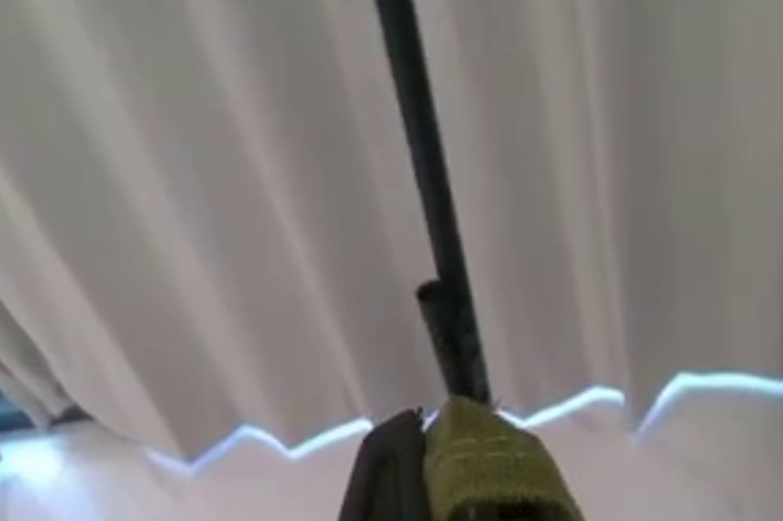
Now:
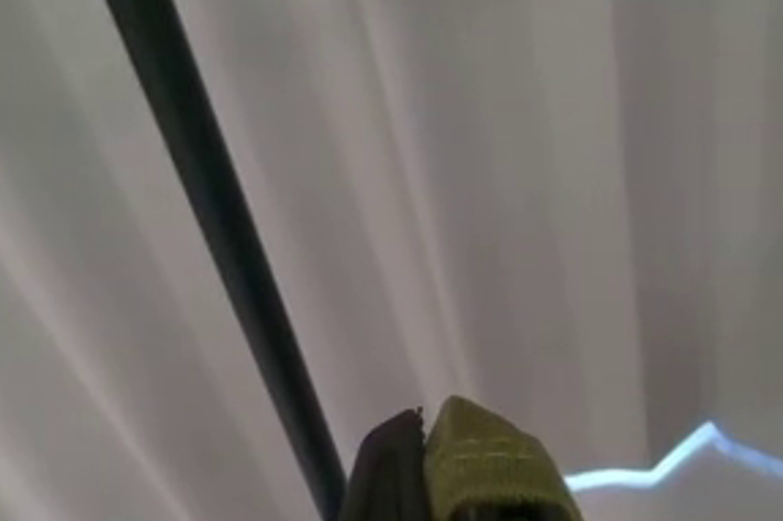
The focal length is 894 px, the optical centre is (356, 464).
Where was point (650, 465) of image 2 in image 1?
[782, 376]
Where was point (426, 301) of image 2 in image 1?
[588, 180]
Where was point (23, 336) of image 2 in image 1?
[233, 165]
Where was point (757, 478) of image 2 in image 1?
out of view
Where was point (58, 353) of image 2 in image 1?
[260, 184]
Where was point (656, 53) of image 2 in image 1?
out of view
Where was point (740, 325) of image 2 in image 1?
out of view
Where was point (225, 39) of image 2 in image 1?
out of view
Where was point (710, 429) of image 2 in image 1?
out of view
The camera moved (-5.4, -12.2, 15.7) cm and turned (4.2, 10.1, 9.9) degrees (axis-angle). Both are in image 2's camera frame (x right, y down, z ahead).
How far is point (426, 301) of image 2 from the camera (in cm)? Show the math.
In image 1: (588, 180)
Lens distortion: small
With the camera's turn undone = (588, 180) rotated by (-4.2, -10.1, -9.9) degrees = (379, 236)
Disparity in y = 236 - 301 = -65 px
Pixels from centre = 236 - 464 = -228 px
Depth = (focal length * move down - pixels from centre * move ahead) / disparity = (894 * (-12.2) - (-228) * 15.7) / (-65) = (-10906.8 - (-3579.6)) / (-65) = -7327.2 / (-65) = 112.7 cm
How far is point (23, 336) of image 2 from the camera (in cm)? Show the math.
In image 1: (233, 165)
Lens distortion: small
With the camera's turn undone = (233, 165) rotated by (-4.2, -10.1, -9.9) degrees = (26, 264)
Disparity in y = 264 - 336 = -72 px
Pixels from centre = 264 - 464 = -200 px
Depth = (focal length * move down - pixels from centre * move ahead) / disparity = (894 * (-12.2) - (-200) * 15.7) / (-72) = (-10906.8 - (-3140)) / (-72) = -7766.8 / (-72) = 107.9 cm
